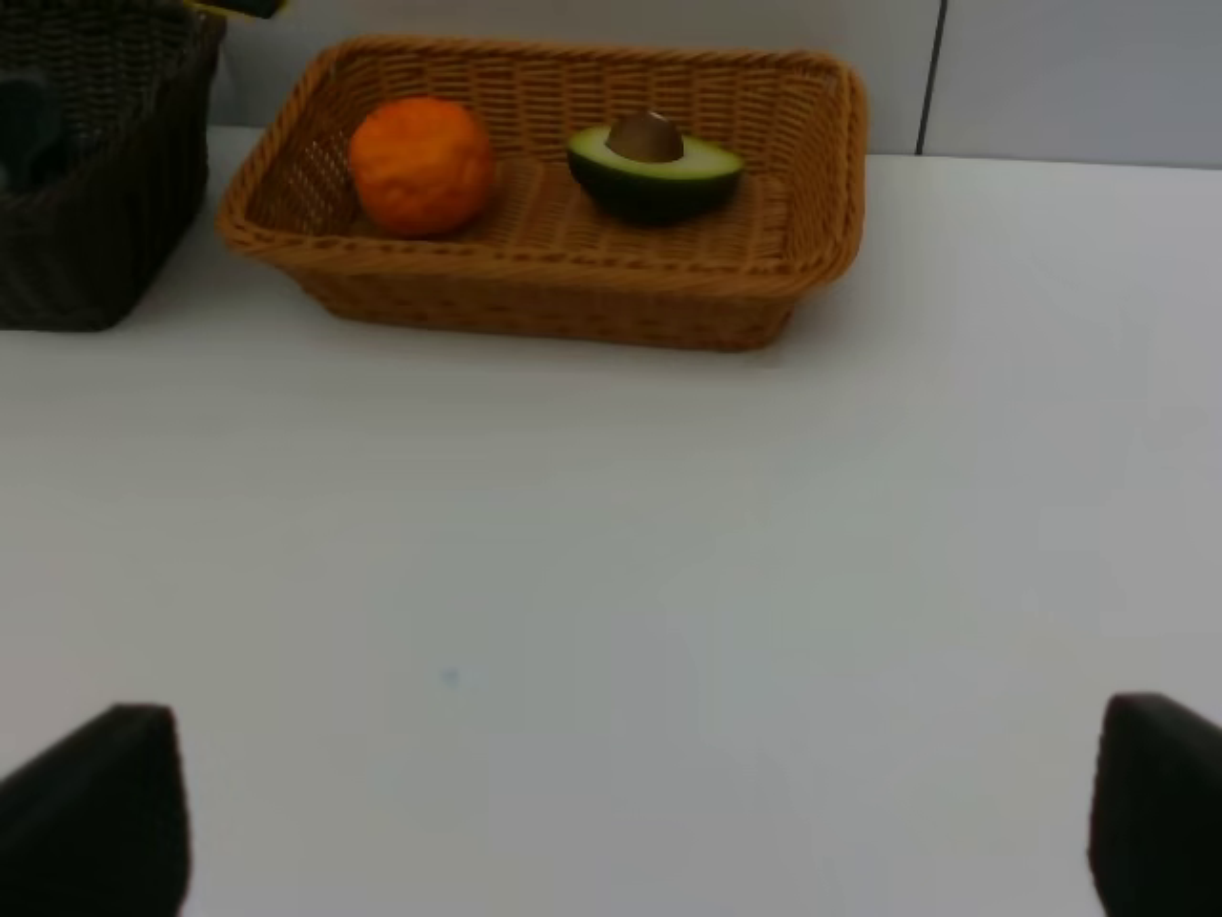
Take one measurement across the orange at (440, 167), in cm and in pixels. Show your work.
Physical size ≈ 7.1 cm
Edges: (350, 167), (493, 167)
Apparent size = 493 - 350 = 143 px
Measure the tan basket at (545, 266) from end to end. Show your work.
Physical size ≈ 29.4 cm
Edges: (233, 180), (861, 205)
Apparent size = √((861 - 233)² + (205 - 180)²) = 628 px
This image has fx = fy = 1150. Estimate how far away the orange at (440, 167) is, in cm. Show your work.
Depth = focal length × physical size / apparent size = 1150 × 7.1 / 143 = 57.1 cm
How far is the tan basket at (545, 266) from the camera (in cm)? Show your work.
Depth = focal length × physical size / apparent size = 1150 × 29.4 / 628 = 53.8 cm
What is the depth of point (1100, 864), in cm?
12.0
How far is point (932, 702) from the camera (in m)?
0.418
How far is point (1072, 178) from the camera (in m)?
0.640
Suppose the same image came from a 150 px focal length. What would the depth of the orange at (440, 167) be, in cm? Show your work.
Depth = focal length × physical size / apparent size = 150 × 7.1 / 143 = 7.4 cm
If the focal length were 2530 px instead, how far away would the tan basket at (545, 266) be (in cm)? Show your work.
Depth = focal length × physical size / apparent size = 2530 × 29.4 / 628 = 118.4 cm
